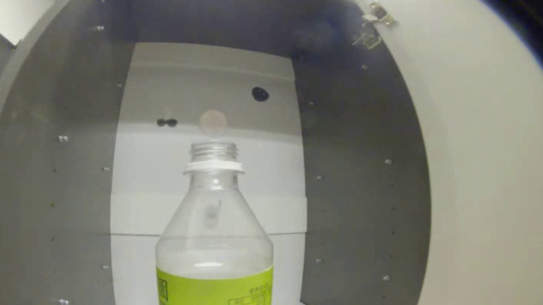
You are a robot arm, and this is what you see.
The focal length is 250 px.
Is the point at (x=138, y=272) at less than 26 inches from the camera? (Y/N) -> Y
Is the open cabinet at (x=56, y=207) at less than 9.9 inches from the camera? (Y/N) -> Y
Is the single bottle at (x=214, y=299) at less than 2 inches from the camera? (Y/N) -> N
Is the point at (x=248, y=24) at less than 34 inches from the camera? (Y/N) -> Y
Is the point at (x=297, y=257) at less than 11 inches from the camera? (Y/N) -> N
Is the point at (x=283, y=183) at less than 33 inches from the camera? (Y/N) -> Y
